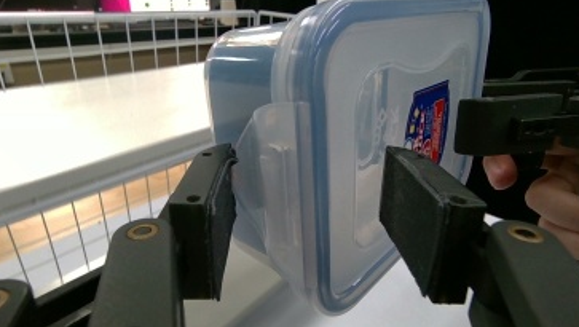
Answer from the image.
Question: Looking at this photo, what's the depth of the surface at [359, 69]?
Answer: Approximately 0.101 m.

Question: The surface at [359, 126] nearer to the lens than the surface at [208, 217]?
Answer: No.

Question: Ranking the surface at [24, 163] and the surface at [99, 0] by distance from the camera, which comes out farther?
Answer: The surface at [99, 0].

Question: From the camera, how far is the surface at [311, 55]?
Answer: Approximately 0.087 m.

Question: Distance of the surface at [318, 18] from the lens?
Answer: Approximately 0.089 m.

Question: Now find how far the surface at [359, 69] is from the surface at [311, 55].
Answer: Approximately 0.020 m.

